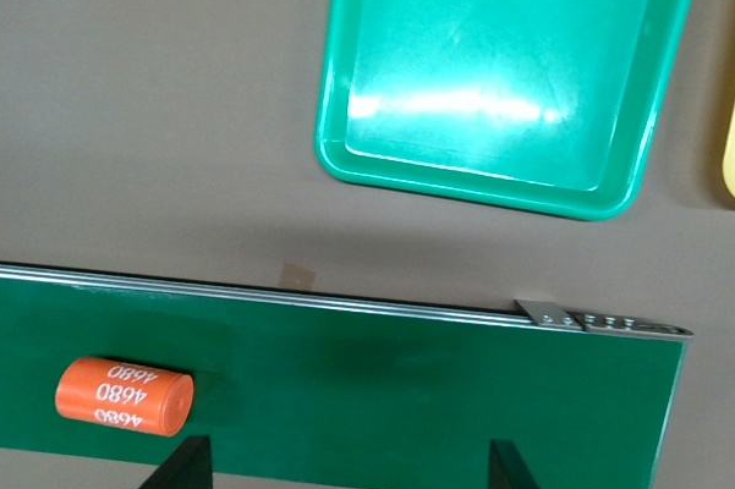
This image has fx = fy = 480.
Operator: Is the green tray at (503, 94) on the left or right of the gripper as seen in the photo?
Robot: Right
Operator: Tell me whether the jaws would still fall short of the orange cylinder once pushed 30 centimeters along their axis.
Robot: No
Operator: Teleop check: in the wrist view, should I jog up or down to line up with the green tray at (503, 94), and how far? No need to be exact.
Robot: Up 18 centimeters
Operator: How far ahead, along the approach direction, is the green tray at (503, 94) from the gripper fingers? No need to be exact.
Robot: Roughly 23 centimeters
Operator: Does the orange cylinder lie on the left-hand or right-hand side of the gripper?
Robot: Left
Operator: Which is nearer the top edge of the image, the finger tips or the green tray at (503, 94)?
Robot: The green tray at (503, 94)
